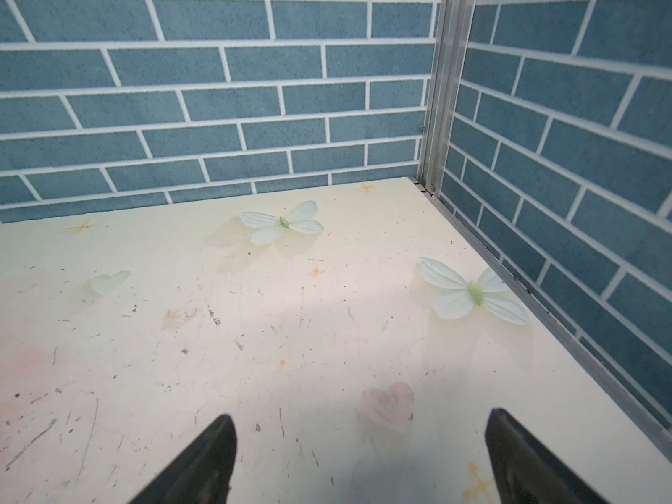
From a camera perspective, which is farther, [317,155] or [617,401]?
[317,155]

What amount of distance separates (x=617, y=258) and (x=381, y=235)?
221 millimetres

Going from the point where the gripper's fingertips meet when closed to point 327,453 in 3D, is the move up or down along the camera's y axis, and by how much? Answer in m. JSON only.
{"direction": "down", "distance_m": 0.062}

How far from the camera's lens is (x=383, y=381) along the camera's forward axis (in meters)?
0.204

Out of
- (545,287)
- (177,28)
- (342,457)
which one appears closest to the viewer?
(342,457)

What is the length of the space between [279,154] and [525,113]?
0.328 metres

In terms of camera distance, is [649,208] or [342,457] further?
[649,208]

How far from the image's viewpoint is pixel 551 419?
0.176m

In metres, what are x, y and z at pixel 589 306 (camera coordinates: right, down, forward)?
(0.244, 0.049, 0.253)

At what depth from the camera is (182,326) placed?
25.5 centimetres

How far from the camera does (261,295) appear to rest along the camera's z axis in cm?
27.9

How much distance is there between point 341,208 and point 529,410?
0.295 m

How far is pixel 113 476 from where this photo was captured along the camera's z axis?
17.2 cm

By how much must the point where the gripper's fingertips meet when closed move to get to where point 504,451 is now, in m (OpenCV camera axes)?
(0.042, -0.001, -0.016)

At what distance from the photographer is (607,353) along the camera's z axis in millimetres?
241

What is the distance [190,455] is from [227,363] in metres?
0.158

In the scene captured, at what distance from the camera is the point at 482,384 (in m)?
0.197

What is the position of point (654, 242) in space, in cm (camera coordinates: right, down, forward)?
(24.1, -0.7, 19.6)

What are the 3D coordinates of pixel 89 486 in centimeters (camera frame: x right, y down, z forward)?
(-14.1, 12.6, 16.9)

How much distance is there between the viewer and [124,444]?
18.4 centimetres

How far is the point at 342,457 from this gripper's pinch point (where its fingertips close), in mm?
100

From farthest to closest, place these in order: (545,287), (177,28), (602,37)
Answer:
(177,28) → (545,287) → (602,37)

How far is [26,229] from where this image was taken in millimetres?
388

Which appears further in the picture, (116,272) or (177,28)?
(177,28)

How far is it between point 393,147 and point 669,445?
441 mm

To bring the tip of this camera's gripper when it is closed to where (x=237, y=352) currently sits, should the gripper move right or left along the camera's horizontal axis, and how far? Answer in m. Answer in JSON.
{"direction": "left", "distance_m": 0.084}

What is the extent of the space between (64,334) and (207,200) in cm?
25.5
